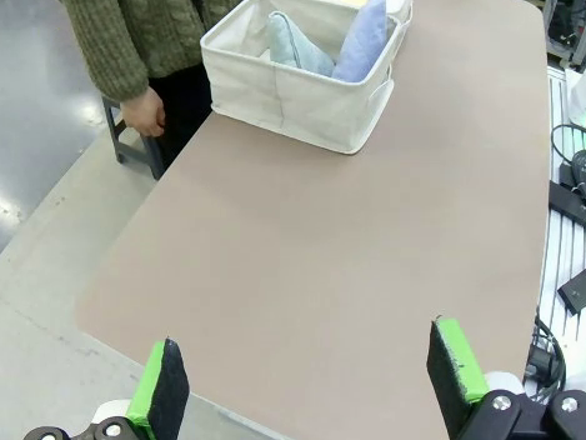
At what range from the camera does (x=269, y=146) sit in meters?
0.729

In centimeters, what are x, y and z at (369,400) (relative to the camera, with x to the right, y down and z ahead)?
(9.3, 21.4, 50.6)

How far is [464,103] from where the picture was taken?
78.9 centimetres

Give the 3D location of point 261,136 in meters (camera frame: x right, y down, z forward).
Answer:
(-0.051, -0.138, 0.741)

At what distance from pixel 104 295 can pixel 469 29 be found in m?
0.935

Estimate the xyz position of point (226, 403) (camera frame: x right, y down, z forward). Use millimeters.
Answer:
(-76, 218, 505)

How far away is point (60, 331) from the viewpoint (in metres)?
1.435

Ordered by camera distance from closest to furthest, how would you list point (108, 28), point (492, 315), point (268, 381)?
point (268, 381) → point (492, 315) → point (108, 28)

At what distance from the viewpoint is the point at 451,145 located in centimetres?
72.9

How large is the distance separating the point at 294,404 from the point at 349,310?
0.139m

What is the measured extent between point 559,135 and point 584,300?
17.21 inches

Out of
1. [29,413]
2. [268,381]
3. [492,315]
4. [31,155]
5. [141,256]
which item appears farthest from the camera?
[31,155]

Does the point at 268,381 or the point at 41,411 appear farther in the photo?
the point at 41,411

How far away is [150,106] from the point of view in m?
0.817

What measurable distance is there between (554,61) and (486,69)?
6.688ft

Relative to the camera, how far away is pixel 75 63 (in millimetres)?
2384

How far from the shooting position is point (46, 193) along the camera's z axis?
5.954 ft

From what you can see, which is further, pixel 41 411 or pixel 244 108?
pixel 41 411

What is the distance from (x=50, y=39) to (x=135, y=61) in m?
2.443

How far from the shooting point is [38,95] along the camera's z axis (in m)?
2.220

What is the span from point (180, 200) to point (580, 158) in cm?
87.2

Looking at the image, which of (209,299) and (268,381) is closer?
(268,381)

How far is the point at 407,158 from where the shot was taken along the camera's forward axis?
71.3cm
